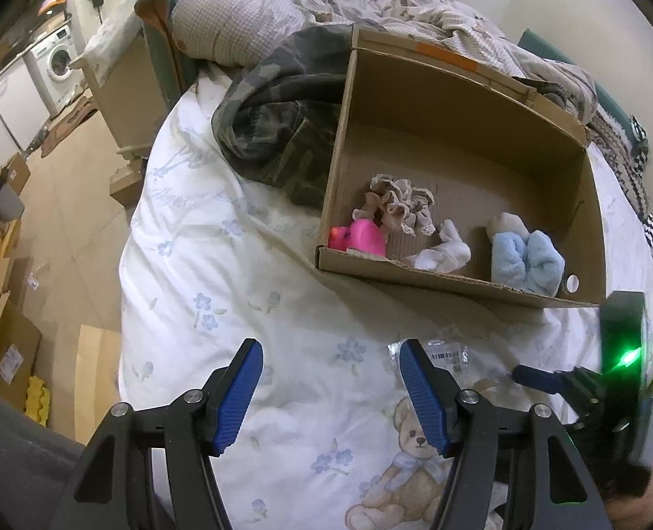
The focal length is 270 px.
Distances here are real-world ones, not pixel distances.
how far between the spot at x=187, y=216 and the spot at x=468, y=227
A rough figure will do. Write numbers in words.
two hundred ninety-two millimetres
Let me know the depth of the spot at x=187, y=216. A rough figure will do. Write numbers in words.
two hundred forty-four millimetres
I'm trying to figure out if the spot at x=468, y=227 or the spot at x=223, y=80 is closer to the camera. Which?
the spot at x=468, y=227
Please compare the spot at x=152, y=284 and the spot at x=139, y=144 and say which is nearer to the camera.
the spot at x=152, y=284
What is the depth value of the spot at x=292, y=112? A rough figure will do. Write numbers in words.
two hundred forty-five millimetres
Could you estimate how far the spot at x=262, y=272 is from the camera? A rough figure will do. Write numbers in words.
two hundred twenty-five millimetres
